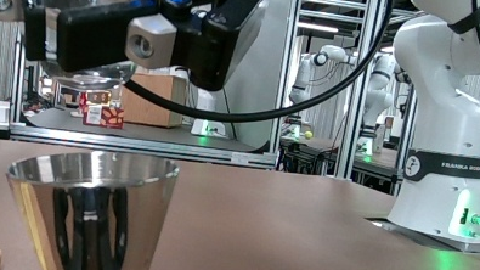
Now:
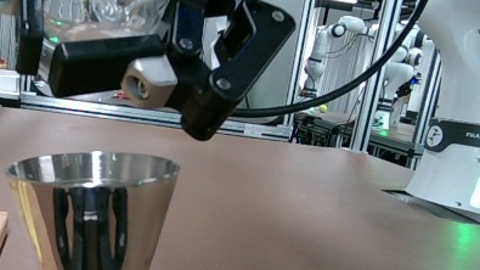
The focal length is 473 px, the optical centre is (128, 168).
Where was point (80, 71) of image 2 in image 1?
moved
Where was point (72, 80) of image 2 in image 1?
moved
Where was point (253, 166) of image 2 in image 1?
[239, 195]
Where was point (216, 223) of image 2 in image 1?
[204, 255]
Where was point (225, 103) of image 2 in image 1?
moved
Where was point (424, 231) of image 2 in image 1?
[405, 259]
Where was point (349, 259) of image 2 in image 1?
out of view
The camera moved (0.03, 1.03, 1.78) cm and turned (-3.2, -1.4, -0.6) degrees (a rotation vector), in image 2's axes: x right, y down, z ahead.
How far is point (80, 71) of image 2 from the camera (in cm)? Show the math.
Same point in image 1: it moved, so can't triangulate
Depth ≈ 18.8 cm
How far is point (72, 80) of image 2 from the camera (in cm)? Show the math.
Same point in image 1: it moved, so can't triangulate
Depth ≈ 19.0 cm
